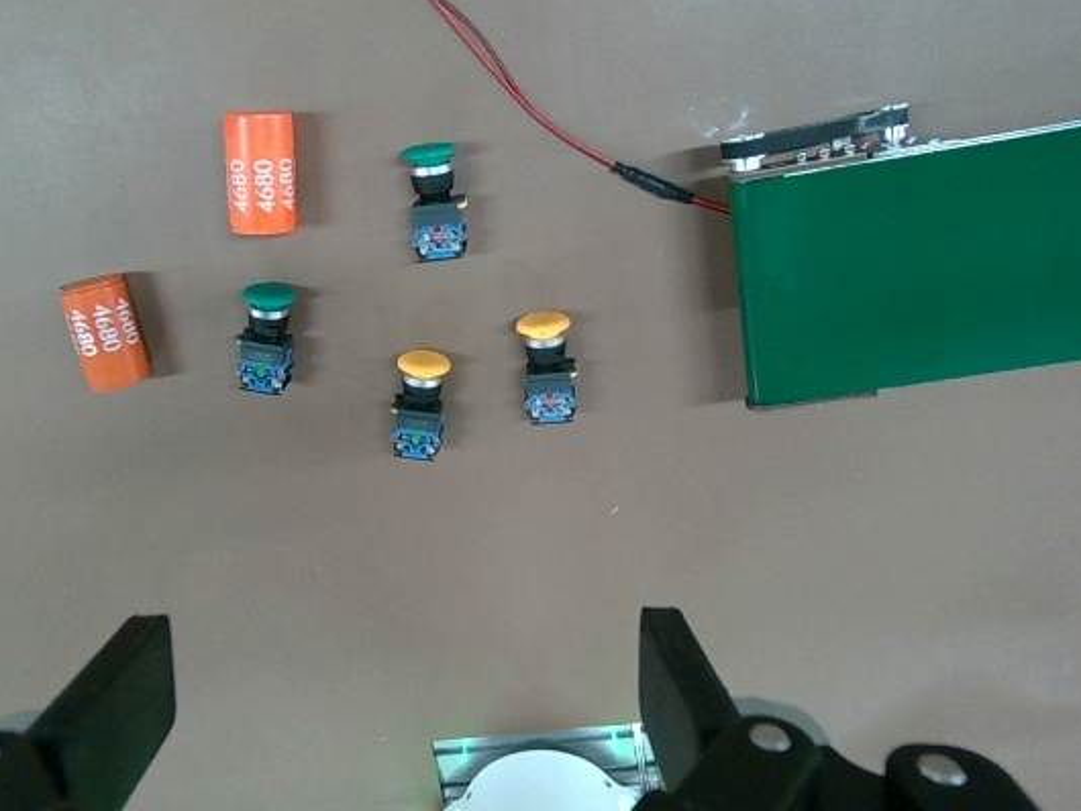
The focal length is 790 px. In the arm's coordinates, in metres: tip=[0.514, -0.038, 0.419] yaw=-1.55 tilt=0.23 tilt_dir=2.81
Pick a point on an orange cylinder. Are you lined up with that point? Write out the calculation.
Orange cylinder: at (258, 137)
Where the gripper would land: (494, 241)
Gap right in the image ≈ -0.154 m
Gap up in the image ≈ 0.078 m
Image right, in the arm's axes = (cos(yaw), sin(yaw)) = (cos(-1.55), sin(-1.55)) = (0.021, -1.000)
Image up, in the arm's axes = (-sin(yaw), cos(yaw)) = (1.000, 0.021)
Move = gap right · image right + gap up · image up = -0.154 · (0.021, -1.000) + 0.078 · (1.000, 0.021) = (0.075, 0.156) m
Target = tip + move = (0.514, -0.038) + (0.075, 0.156) = (0.589, 0.118) m
Length of the move = √(0.075² + 0.156²) = 0.173 m
Lined up (within 0.02 m)? 0.173 ≥ 0.02, so no
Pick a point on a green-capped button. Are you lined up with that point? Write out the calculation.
Green-capped button: at (272, 296)
Where the gripper would land: (494, 241)
Gap right in the image ≈ -0.159 m
Gap up in the image ≈ -0.035 m
Image right, in the arm's axes = (cos(yaw), sin(yaw)) = (cos(-1.55), sin(-1.55)) = (0.021, -1.000)
Image up, in the arm's axes = (-sin(yaw), cos(yaw)) = (1.000, 0.021)
Move = gap right · image right + gap up · image up = -0.159 · (0.021, -1.000) + (-0.035) · (1.000, 0.021) = (-0.038, 0.158) m
Target = tip + move = (0.514, -0.038) + (-0.038, 0.158) = (0.476, 0.120) m
Length of the move = √((-0.038)² + 0.158²) = 0.163 m
Lined up (within 0.02 m)? 0.163 ≥ 0.02, so no
